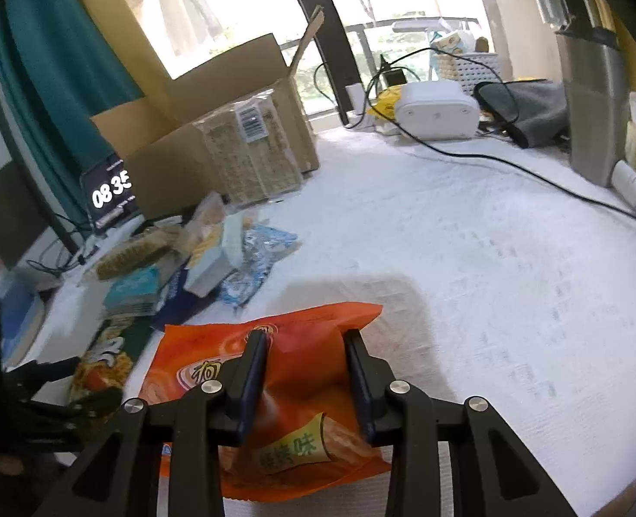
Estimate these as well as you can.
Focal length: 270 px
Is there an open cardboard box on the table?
Yes, there is.

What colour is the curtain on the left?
Teal

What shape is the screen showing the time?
It is a rectangle.

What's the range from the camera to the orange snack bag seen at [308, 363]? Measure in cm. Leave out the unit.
9.7

